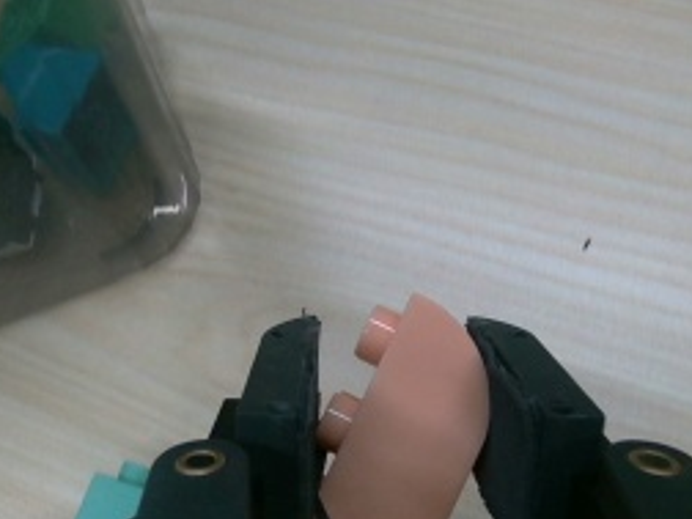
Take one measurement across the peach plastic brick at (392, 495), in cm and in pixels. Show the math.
Real size ~ 1.9 cm
Opposite edges: (332, 471), (449, 518)
Size in the image = sqrt((449 - 332)**2 + (518 - 471)**2) = 126 px
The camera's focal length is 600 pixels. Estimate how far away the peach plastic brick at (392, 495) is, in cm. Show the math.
Distance = focal length * real size / size in the image = 600 * 1.9 / 126 = 9.0 cm
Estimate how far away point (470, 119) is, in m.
0.203
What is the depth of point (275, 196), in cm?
19.9
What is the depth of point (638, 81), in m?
0.202
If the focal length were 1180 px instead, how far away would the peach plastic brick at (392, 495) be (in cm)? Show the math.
Distance = focal length * real size / size in the image = 1180 * 1.9 / 126 = 17.8 cm
